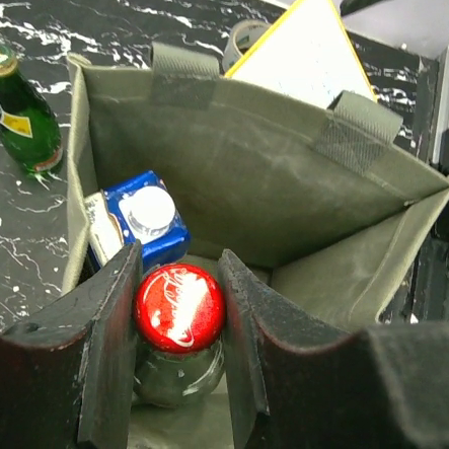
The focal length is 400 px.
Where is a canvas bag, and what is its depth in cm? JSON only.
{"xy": [297, 185], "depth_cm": 29.4}
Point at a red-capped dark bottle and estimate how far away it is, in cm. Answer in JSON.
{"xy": [179, 314], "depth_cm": 8.5}
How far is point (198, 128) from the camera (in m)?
0.270
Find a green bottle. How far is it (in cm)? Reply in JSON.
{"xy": [24, 119], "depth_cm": 41.3}
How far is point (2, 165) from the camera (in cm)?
51.3
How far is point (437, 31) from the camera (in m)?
0.692
